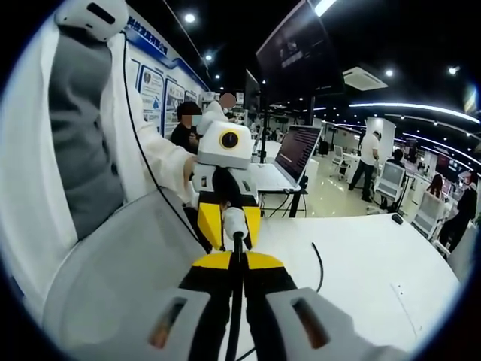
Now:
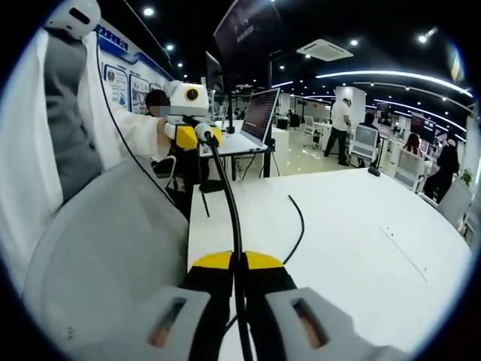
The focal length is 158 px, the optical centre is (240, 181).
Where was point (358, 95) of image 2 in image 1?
[388, 128]
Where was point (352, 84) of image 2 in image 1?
[383, 116]
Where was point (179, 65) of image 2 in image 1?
[217, 76]
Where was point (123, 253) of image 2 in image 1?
[141, 289]
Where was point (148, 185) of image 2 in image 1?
[173, 219]
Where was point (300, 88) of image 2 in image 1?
[332, 115]
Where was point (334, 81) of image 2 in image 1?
[366, 111]
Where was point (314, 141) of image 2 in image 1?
[340, 172]
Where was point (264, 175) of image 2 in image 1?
[291, 213]
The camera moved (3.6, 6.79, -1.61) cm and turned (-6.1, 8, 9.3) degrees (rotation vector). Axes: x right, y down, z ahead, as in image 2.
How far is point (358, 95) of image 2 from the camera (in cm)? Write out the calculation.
Same point in image 1: (388, 128)
Lens distortion: too large to triangulate
Depth ≈ 408.7 cm
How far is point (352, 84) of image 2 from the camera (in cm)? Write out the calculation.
Same point in image 1: (383, 116)
Lens distortion: too large to triangulate
Depth ≈ 402.0 cm
